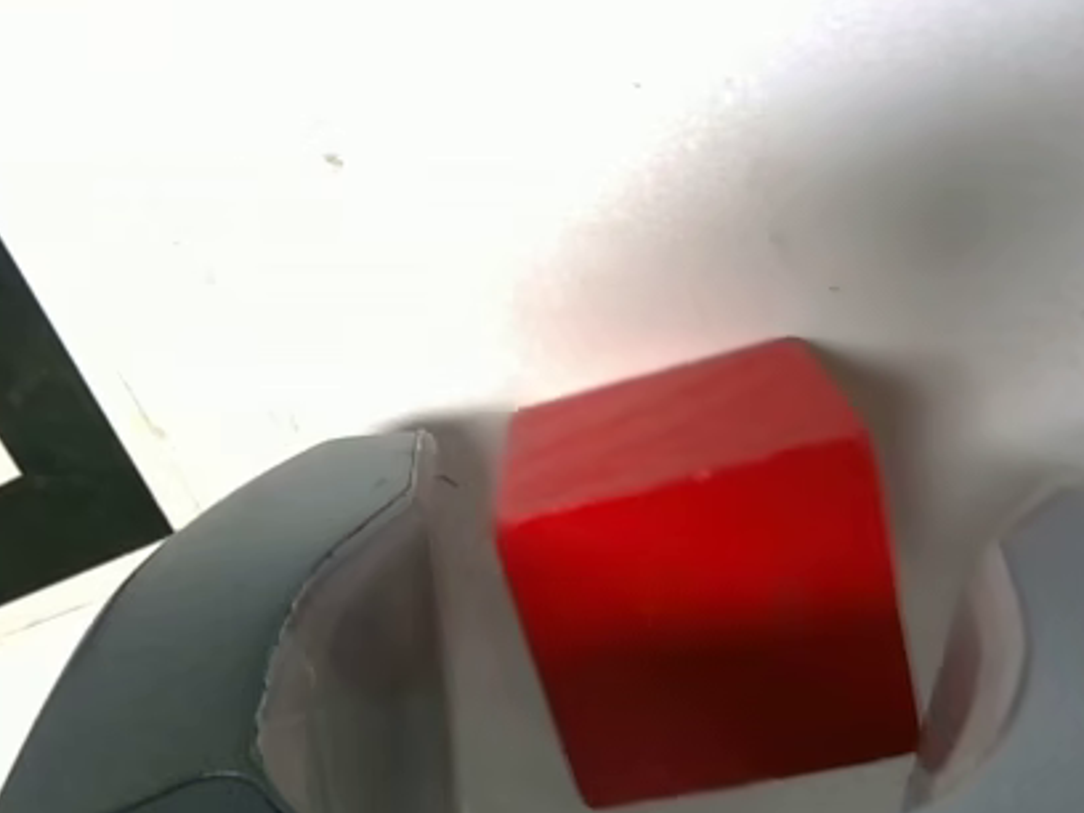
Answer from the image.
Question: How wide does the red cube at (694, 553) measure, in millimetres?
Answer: Approximately 39 millimetres.

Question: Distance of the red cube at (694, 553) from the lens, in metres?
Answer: Approximately 0.108 metres.

